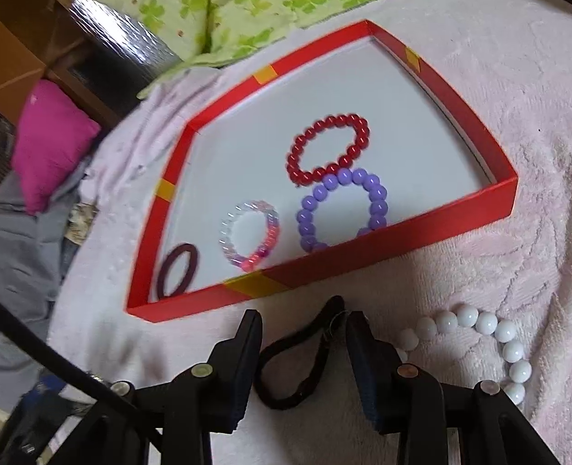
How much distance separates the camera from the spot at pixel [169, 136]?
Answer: 500 mm
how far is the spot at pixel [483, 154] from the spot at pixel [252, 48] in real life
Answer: 565 mm
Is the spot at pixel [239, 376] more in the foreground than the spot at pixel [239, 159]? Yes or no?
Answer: yes
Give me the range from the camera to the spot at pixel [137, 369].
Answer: 201 mm
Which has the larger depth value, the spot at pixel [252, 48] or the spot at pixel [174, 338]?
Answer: the spot at pixel [252, 48]
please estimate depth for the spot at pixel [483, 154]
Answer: 114 mm
